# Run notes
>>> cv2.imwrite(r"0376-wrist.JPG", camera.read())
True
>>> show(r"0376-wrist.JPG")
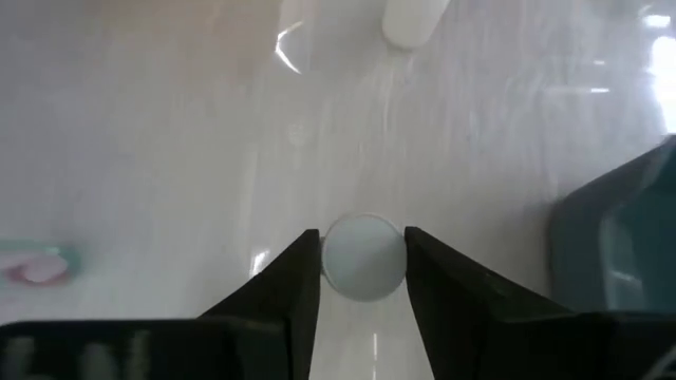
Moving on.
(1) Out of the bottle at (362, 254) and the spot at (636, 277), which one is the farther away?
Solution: The spot at (636, 277), it's more distant.
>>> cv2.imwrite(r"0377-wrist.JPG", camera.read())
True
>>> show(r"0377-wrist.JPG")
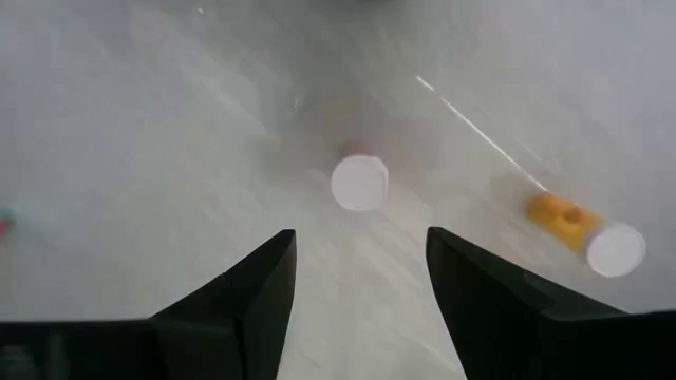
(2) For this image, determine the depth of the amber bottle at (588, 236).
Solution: Roughly 6.4 inches.
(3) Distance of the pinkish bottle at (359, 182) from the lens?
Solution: About 6.2 inches.
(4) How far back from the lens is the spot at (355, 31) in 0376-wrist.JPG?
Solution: It's 8.8 inches away.
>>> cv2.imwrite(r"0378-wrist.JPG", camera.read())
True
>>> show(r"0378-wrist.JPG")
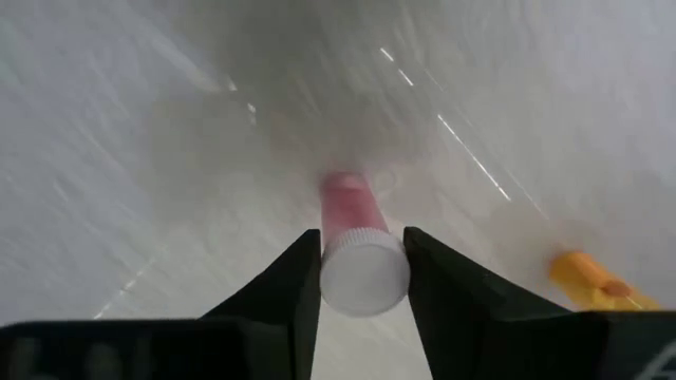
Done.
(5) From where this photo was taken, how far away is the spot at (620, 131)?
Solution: The camera is 6.0 inches from the spot at (620, 131).
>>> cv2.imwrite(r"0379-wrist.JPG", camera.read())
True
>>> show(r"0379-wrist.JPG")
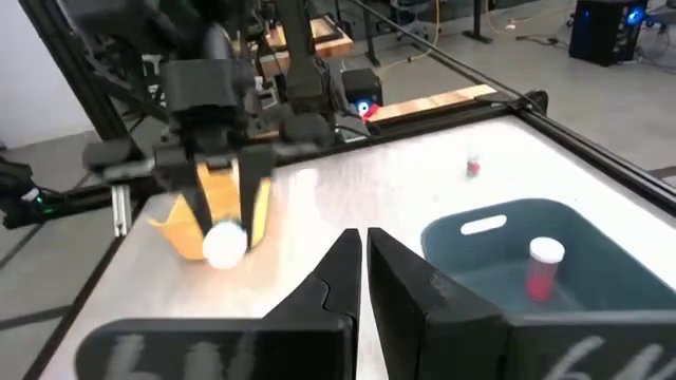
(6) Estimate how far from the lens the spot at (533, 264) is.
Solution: Depth: 12.1 inches.
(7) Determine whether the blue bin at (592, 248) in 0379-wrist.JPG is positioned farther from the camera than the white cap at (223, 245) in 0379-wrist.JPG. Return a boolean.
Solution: true
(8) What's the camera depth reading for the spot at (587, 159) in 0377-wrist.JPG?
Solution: The camera is 8.2 inches from the spot at (587, 159) in 0377-wrist.JPG.
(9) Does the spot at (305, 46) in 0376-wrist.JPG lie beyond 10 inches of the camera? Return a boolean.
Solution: false
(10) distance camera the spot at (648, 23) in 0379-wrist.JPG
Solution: Looks like 111.6 inches.
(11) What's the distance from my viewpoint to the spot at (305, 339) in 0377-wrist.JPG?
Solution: Around 10.0 inches.
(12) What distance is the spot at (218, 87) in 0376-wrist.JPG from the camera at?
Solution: Close to 8.1 inches.
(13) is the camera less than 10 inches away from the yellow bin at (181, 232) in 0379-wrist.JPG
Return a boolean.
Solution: false
